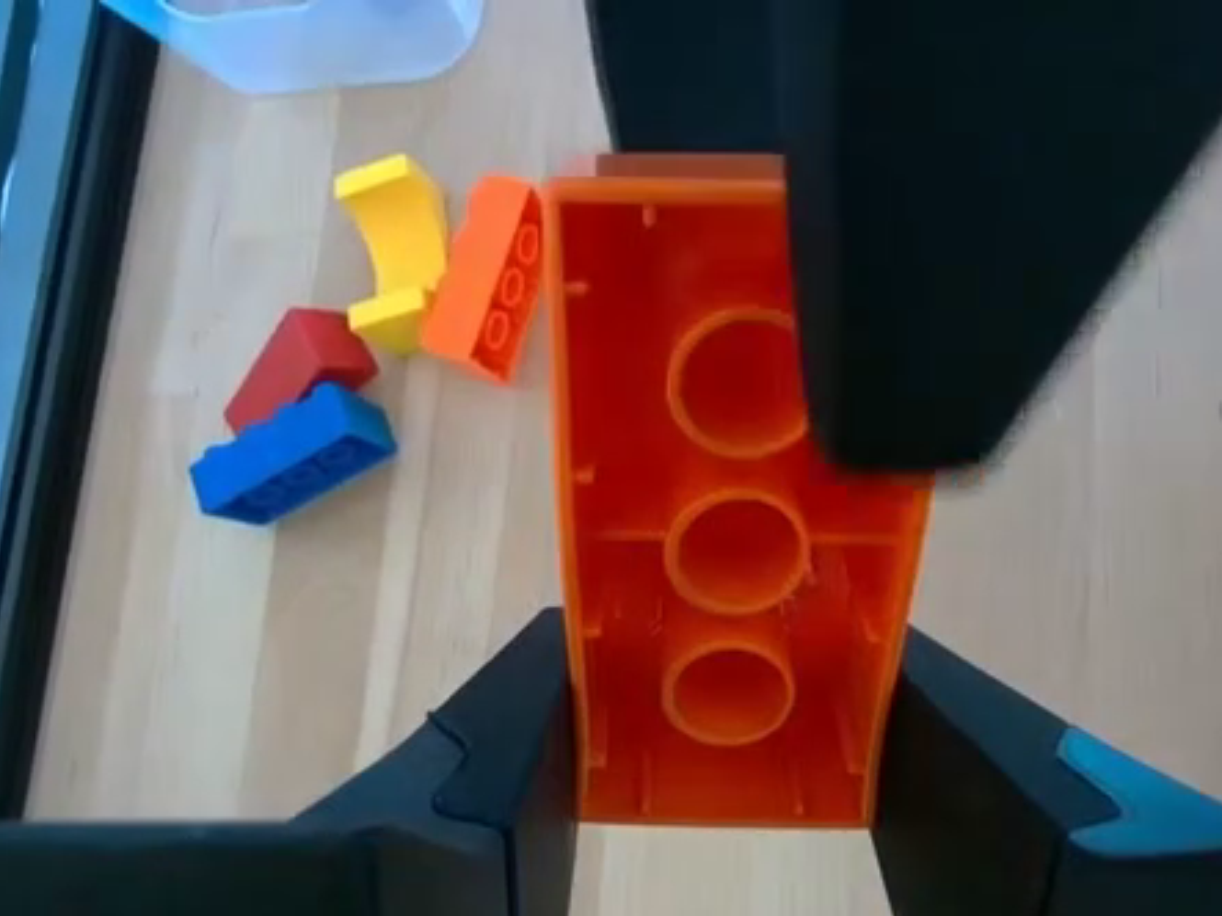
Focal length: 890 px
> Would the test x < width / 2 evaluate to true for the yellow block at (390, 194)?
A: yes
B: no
A
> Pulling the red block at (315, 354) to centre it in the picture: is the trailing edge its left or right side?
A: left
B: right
A
